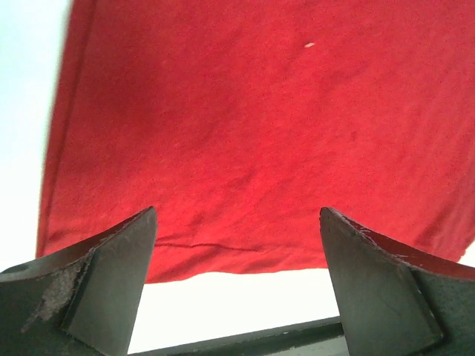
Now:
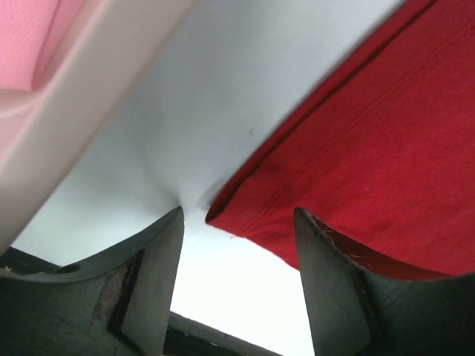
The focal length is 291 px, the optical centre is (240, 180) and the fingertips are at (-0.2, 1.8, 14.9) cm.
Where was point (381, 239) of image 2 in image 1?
[204, 231]
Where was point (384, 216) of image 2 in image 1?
[192, 212]
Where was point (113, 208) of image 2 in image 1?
out of view
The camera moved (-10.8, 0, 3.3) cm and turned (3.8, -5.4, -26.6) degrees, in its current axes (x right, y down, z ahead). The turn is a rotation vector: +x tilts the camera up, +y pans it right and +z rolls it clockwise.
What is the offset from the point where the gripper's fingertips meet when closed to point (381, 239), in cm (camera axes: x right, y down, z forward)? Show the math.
Same point in image 1: (204, 231)
Lens distortion: small
Without the rotation = (204, 231) rotated by (-3.8, 5.4, 26.6) degrees = (207, 234)
Shift in x = 207 - 381 = -174 px
Pixels from centre = 207 - 240 = -33 px
Depth = (focal length * move right - pixels from centre * move ahead) / shift = (291 * (-10.8) - (-33) * 3.3) / (-174) = (-3142.8 - (-108.9)) / (-174) = -3033.9 / (-174) = 17.4 cm
Right of the camera: about 8.6 cm
Down from the camera: about 3.6 cm
Offset = (right, down, depth) - fingertips = (8.6, 3.6, 17.4) - (-0.2, 1.8, 14.9) = (8.8, 1.8, 2.5) cm
Between the fingers? no
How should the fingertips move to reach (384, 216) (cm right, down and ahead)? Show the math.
Same point in image 1: (192, 212)
Lens distortion: small
Without the rotation = (192, 212) rotated by (-3.8, 5.4, 26.6) degrees = (205, 212)
Shift in x = 205 - 384 = -179 px
Pixels from centre = 205 - 240 = -35 px
Depth = (focal length * move right - pixels from centre * move ahead) / shift = (291 * (-10.8) - (-35) * 3.3) / (-179) = (-3142.8 - (-115.5)) / (-179) = -3027.3 / (-179) = 16.9 cm
Right of the camera = (x - centre x) * depth / focal length = (384 - 240) * 16.9 / 291 = 8.4 cm
Down from the camera = (y - centre y) * depth / focal length = (216 - 180) * 16.9 / 291 = 2.1 cm
Offset = (right, down, depth) - fingertips = (8.4, 2.1, 16.9) - (-0.2, 1.8, 14.9) = (8.6, 0.3, 2.0) cm
Between the fingers? no
